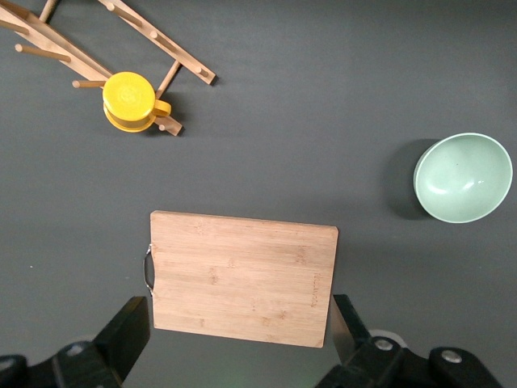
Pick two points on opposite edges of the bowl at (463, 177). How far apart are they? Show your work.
True span: about 13.0 cm
Opposite edges: (444, 139), (483, 216)
Span in pixels = sqrt((483 - 444)^2 + (216 - 139)^2) = 86 px
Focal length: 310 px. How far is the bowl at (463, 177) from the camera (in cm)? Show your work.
Distance = focal length * true span / span in pixels = 310 * 13.0 / 86 = 46.9 cm
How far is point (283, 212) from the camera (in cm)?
54.7
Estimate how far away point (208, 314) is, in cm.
59.2
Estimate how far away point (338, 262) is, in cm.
56.0
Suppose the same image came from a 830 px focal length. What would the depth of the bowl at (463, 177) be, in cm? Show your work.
Distance = focal length * true span / span in pixels = 830 * 13.0 / 86 = 125.5 cm
